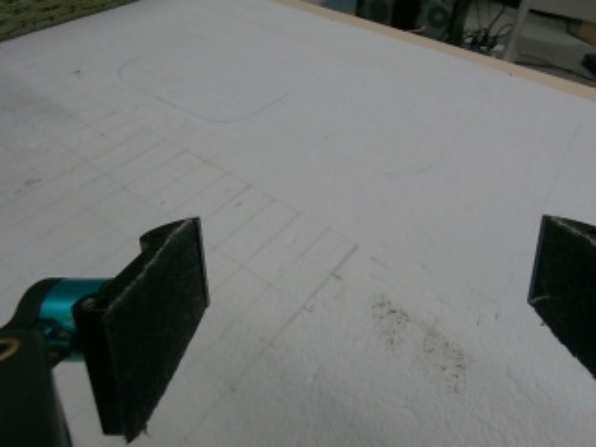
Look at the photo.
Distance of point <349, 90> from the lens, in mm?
334
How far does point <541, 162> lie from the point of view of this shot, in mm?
267
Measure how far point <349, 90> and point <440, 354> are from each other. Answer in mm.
234
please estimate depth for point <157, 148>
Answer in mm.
277
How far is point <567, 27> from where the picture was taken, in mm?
2120
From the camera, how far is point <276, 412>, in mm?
158
